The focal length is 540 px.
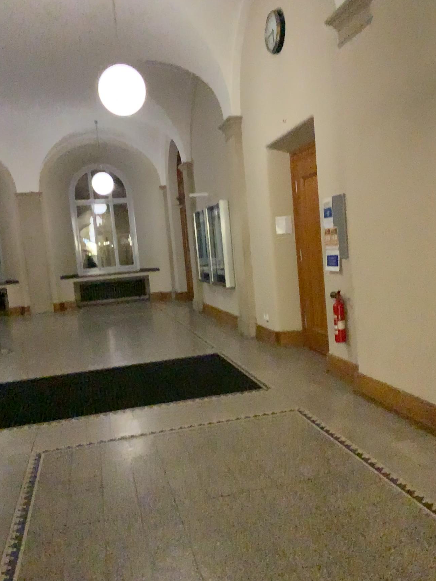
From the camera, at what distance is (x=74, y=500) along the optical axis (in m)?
3.15

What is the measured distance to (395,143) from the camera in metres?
3.88

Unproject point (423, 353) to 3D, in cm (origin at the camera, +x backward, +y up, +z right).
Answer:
(-382, -45, 146)

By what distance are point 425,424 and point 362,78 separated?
2678mm

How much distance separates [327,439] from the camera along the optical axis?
3785mm

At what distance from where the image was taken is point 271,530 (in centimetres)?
265

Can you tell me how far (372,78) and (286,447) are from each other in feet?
9.23

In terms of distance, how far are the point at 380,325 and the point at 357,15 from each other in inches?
96.9

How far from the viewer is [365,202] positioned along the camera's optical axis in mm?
4429

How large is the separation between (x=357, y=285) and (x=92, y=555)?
10.1 ft

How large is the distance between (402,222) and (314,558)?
8.02 feet

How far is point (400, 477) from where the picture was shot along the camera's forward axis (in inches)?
122

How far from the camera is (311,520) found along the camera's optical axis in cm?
271

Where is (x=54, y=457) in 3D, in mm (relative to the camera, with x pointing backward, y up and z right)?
(-3832, -1186, -1164)

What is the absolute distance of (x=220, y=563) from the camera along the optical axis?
242cm

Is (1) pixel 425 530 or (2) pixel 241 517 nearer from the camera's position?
(1) pixel 425 530

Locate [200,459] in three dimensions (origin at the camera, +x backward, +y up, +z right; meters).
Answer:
(-3.61, -1.14, -0.12)

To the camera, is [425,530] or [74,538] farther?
[74,538]

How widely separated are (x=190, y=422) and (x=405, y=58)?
10.3 feet

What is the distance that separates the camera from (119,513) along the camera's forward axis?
116 inches
